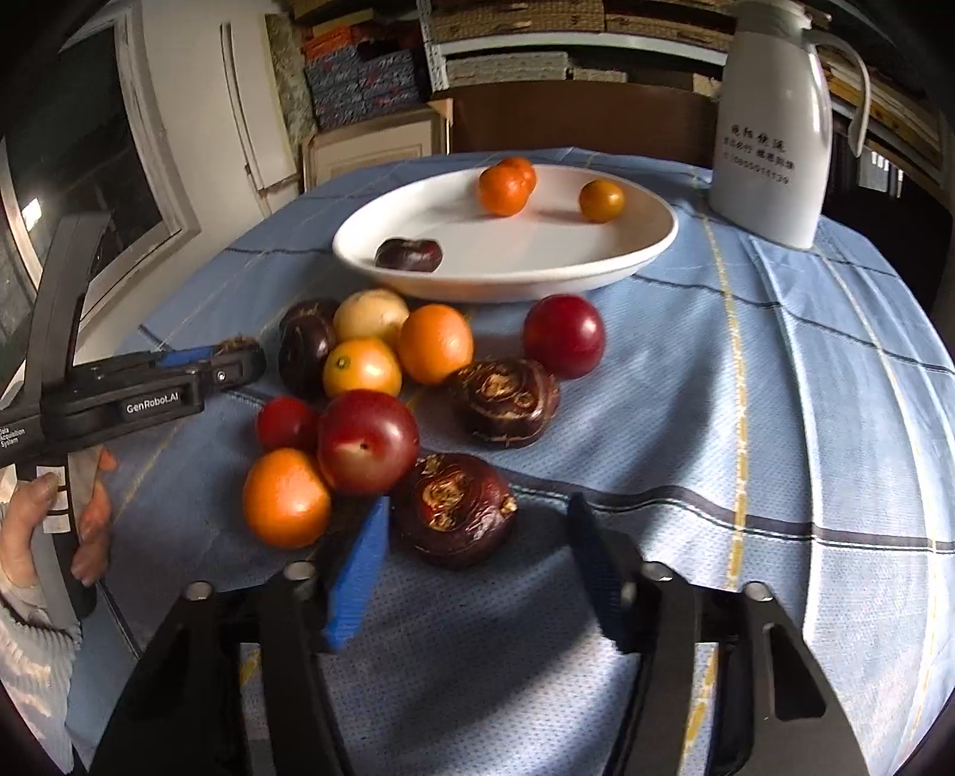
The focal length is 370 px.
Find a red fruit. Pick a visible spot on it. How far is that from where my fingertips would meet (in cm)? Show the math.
Where the fingertips would meet: at (483, 507), depth ≈ 12.9 cm
Red fruit: at (565, 338), depth ≈ 15.0 cm
Ahead = object depth - fingertip depth = 15.0 - 12.9 = 2.1 cm
Right of the fingertips ≈ 3.5 cm
Down from the fingertips ≈ -6.5 cm
Total distance = sqrt(ahead^2 + right^2 + down^2) = sqrt(2.1^2 + 3.5^2 + (-6.5)^2) = 7.7 cm
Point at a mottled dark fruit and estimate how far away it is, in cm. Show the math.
Position in the image: (455, 507)
Opposite edges: (415, 550), (493, 467)
Span in the image = sqrt((493 - 415)^2 + (550 - 467)^2) = 114 px
Physical span ≈ 3.8 cm
Distance = focal length * physical span / span in the image = 370 * 3.8 / 114 = 12.3 cm
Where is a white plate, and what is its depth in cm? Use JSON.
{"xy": [542, 252], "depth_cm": 24.5}
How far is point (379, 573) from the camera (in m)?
0.121
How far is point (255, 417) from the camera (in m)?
0.180
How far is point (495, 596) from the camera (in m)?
0.111
